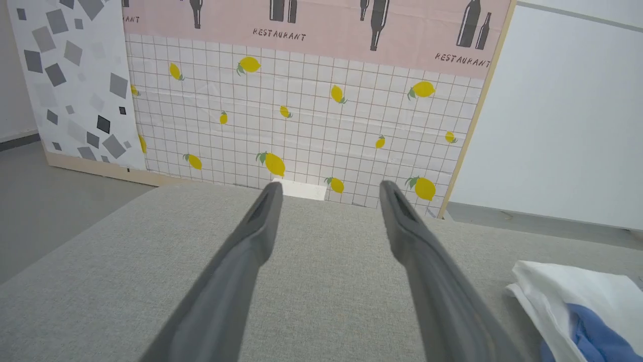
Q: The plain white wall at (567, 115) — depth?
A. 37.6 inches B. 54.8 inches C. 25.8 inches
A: A
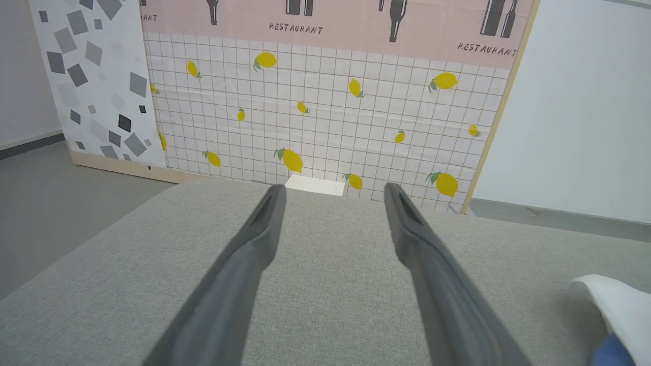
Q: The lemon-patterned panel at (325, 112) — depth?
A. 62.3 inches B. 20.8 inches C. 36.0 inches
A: C
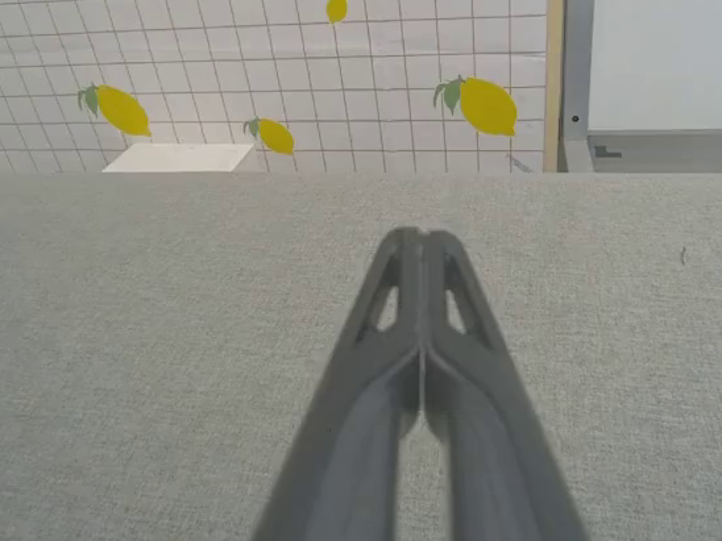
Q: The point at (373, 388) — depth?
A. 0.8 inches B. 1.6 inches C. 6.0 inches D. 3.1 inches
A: D
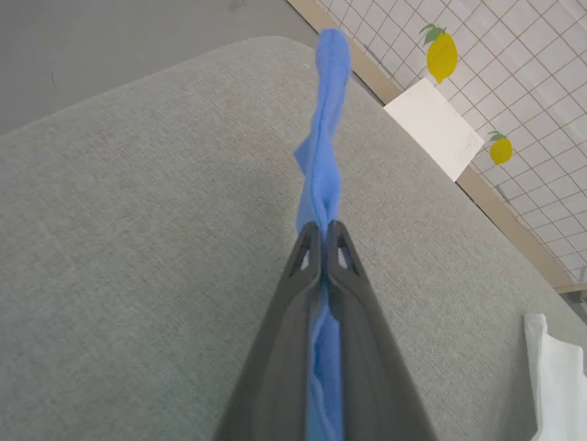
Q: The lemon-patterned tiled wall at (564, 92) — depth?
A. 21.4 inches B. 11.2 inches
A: A
